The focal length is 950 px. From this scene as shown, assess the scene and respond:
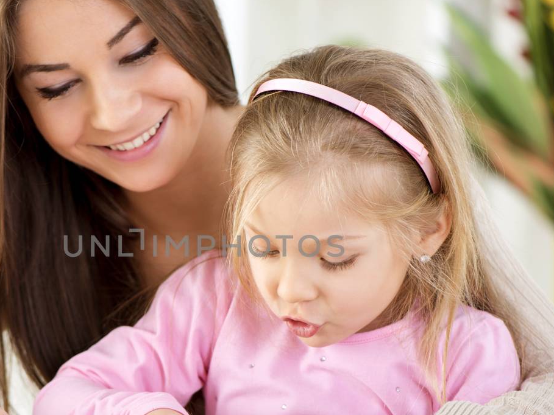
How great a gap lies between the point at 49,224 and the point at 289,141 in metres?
0.51

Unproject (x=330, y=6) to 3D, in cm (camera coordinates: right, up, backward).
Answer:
(17, 64, -307)

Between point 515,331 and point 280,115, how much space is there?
0.39 metres

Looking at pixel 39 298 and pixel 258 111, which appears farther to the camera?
pixel 39 298

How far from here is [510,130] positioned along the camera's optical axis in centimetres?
260

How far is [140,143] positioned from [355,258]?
1.42ft

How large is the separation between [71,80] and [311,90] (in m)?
0.35

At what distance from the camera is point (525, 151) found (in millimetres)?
2633

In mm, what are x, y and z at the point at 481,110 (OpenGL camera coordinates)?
(545, 259, -2604)

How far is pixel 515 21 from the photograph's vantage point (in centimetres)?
291

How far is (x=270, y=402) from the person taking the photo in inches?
44.8

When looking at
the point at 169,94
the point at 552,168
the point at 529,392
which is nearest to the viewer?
the point at 529,392

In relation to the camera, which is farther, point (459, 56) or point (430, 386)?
point (459, 56)

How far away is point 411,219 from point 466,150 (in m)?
0.16

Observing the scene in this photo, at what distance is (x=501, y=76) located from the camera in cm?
255

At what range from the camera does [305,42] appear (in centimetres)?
310

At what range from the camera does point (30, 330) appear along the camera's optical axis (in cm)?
137

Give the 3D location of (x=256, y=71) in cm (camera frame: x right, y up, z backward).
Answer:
(-7, 43, -300)

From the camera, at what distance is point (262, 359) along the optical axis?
1164mm

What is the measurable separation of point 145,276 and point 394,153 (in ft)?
1.93

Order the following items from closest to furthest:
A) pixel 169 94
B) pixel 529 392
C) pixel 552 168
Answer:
pixel 529 392
pixel 169 94
pixel 552 168

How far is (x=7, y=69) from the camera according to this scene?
1.25 meters
